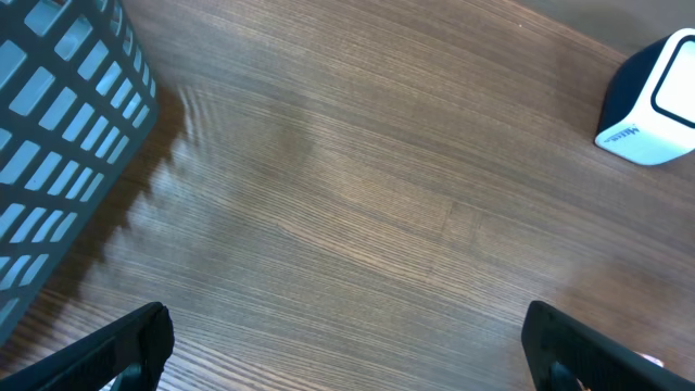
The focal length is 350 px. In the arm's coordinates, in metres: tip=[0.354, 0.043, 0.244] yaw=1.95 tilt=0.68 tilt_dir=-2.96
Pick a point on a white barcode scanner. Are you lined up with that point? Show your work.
White barcode scanner: pixel (647, 117)
Where the gripper would land, going straight down: (305, 283)
Gap right in the picture ≈ 0.353 m
Gap up in the picture ≈ 0.174 m
Picture right, in the arm's axes = (cos(yaw), sin(yaw)) = (cos(1.95), sin(1.95)) = (-0.370, 0.929)
Picture up, in the arm's axes = (-sin(yaw), cos(yaw)) = (-0.929, -0.370)
Move = gap right · picture right + gap up · picture up = 0.353 · (-0.370, 0.929) + 0.174 · (-0.929, -0.370) = (-0.292, 0.264) m
Goal = tip + move = (0.354, 0.043) + (-0.292, 0.264) = (0.062, 0.307) m
Length of the move = √((-0.292)² + 0.264²) = 0.394 m
Lined up (within 0.02 m)? 0.394 ≥ 0.02, so no
